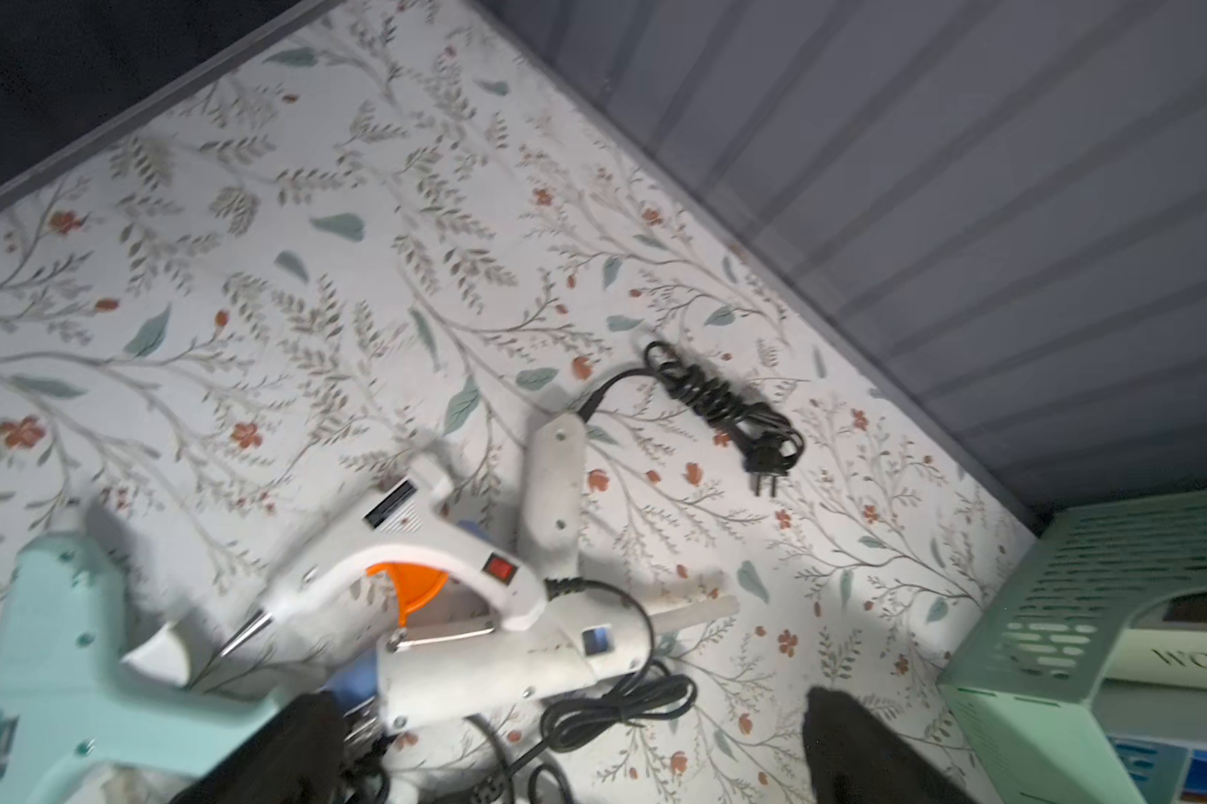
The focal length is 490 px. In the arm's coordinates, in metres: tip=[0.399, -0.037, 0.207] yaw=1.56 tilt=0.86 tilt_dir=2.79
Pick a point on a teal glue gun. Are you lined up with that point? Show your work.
Teal glue gun: at (75, 714)
Spot straight below the gripper: (447, 656)
Gap right in the picture: about -0.144 m
Gap up in the picture: about -0.019 m
Picture right, in the arm's axes = (cos(yaw), sin(yaw)) = (cos(1.56), sin(1.56)) = (0.011, 1.000)
Picture up, in the arm's axes = (-sin(yaw), cos(yaw)) = (-1.000, 0.011)
Move = gap right * picture right + gap up * picture up = -0.144 * (0.011, 1.000) + (-0.019) * (-1.000, 0.011) = (0.017, -0.144) m
Goal = tip + move = (0.399, -0.037) + (0.017, -0.144) = (0.416, -0.181) m
Distance to move = sqrt(0.017^2 + (-0.144)^2) = 0.145 m
Lined up (within 0.02 m)? 0.145 >= 0.02, so no
